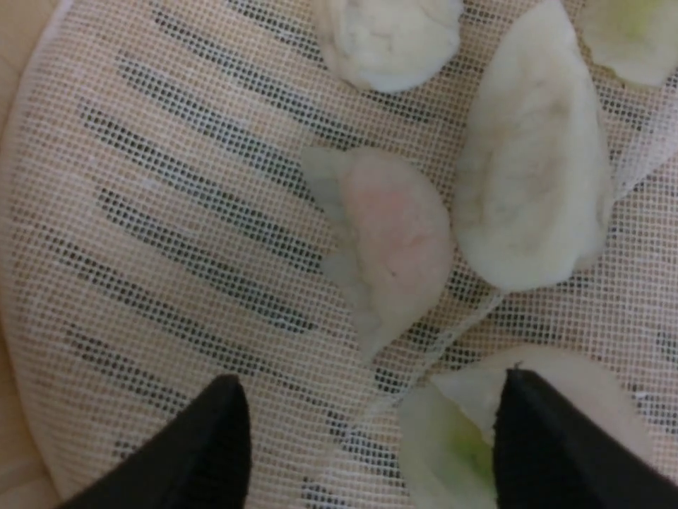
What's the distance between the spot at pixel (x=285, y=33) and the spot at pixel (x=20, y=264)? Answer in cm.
Around 8.1 cm.
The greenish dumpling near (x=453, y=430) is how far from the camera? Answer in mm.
That's 132 mm.
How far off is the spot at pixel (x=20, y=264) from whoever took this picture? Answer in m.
Maybe 0.147 m.
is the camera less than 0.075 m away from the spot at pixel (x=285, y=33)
no
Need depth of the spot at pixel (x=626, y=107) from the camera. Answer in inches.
Around 5.8 in.
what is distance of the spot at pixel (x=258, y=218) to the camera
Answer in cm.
Somewhere near 14.9 cm.
